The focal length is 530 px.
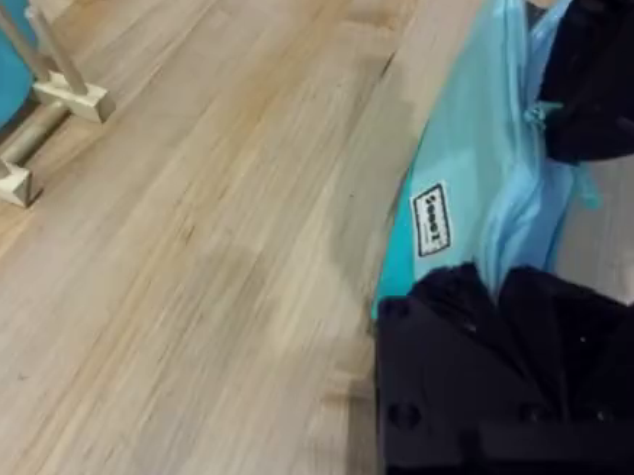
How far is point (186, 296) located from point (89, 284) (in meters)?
0.050

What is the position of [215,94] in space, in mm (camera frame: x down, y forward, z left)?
(-91, 345, 64)

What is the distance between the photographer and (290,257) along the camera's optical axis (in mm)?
283

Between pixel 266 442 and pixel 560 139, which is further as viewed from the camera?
pixel 266 442

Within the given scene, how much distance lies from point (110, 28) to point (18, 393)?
249mm

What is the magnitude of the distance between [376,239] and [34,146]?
20.5 centimetres

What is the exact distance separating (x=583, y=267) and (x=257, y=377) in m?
0.180

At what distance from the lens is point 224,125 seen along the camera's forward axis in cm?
33.1

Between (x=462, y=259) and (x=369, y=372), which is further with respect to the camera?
(x=369, y=372)

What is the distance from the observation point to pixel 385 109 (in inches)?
13.18

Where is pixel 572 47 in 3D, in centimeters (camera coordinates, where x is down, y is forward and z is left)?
(-7.4, 19.5, -9.8)

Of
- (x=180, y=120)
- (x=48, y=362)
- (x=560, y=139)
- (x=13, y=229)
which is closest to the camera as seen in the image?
(x=560, y=139)

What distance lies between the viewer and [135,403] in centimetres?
24.8

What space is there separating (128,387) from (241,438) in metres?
0.058

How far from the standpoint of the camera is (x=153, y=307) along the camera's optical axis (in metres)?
0.271

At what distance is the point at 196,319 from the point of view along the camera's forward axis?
0.267 m

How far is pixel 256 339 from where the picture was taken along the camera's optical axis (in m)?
0.261

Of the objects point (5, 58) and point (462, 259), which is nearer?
point (462, 259)

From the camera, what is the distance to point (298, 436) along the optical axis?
0.237 meters

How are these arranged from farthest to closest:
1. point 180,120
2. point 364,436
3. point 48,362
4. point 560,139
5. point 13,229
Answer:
point 180,120 → point 13,229 → point 48,362 → point 364,436 → point 560,139

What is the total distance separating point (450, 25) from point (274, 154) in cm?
16.9

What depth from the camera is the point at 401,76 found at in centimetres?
34.9

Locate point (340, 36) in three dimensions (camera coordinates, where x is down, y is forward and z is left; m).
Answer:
(-0.141, 0.370, -0.017)
